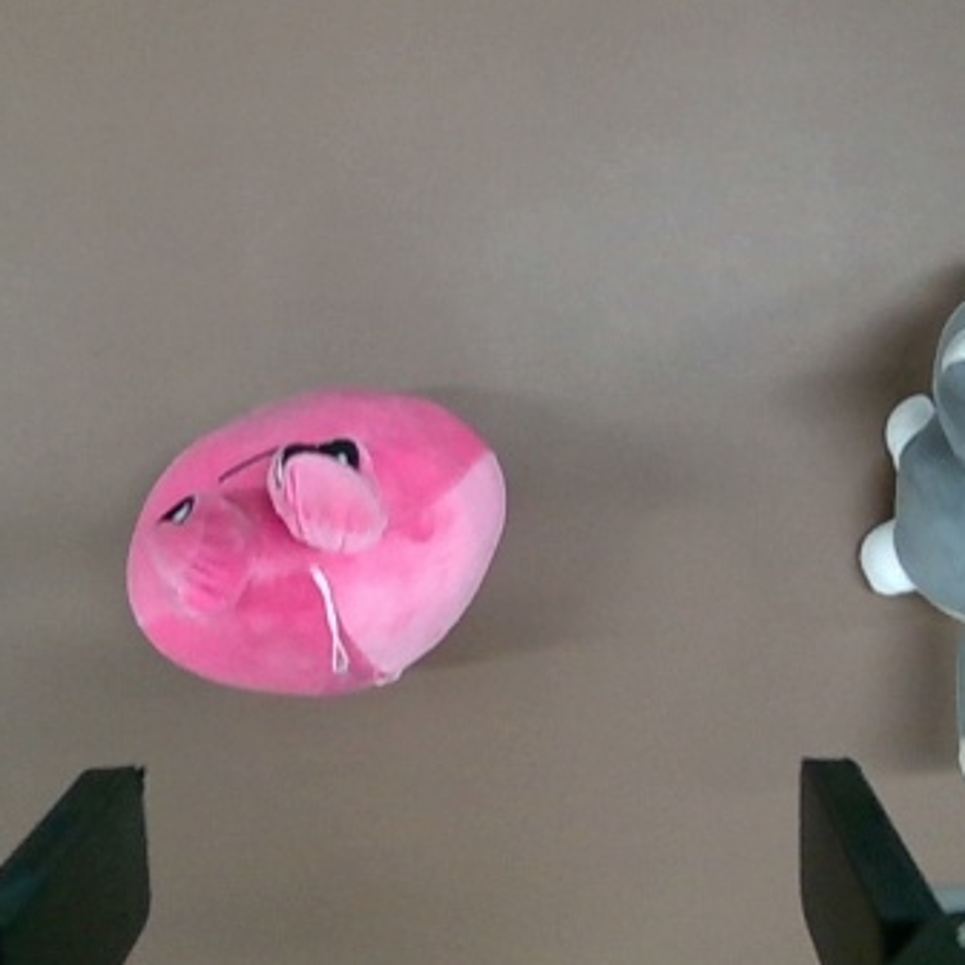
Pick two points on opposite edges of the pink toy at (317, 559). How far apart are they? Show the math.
True span ≈ 14.2 cm
Opposite edges: (317, 394), (317, 693)
Span in the image = 693 - 394 = 299 px
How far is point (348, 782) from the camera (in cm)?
63.7
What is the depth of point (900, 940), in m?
0.111
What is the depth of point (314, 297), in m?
0.626
